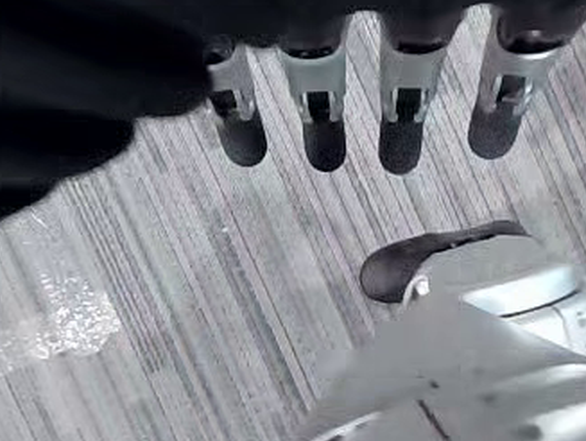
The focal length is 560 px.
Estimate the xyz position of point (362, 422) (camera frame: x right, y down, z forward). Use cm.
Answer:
(2.0, 5.8, 15.9)

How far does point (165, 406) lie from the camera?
2.365 feet

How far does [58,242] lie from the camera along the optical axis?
2.390 feet

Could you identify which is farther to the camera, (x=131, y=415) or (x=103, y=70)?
(x=131, y=415)

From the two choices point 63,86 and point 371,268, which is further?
point 371,268

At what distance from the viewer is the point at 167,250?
70.5 centimetres

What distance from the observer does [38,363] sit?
73.4cm

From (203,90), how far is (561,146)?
606 millimetres

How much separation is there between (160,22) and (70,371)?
73.4cm

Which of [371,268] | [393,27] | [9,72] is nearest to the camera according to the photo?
[9,72]

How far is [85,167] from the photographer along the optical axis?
0.096 metres

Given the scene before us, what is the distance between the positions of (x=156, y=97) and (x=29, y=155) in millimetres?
20

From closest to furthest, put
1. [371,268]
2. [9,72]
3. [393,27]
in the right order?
[9,72] < [393,27] < [371,268]

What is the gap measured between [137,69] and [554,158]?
2.034ft

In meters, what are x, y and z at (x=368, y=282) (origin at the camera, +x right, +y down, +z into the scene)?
(0.075, 0.063, 0.562)

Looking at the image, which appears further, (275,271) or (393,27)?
(275,271)

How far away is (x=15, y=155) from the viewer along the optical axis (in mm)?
84

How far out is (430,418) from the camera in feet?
0.467

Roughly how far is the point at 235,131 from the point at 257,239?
0.474 m

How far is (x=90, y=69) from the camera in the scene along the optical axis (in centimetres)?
7.8

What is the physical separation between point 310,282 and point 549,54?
55.8 centimetres

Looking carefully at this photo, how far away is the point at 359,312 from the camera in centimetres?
66.8

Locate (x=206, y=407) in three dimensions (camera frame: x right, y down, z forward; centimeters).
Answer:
(-10.9, 23.8, 71.7)
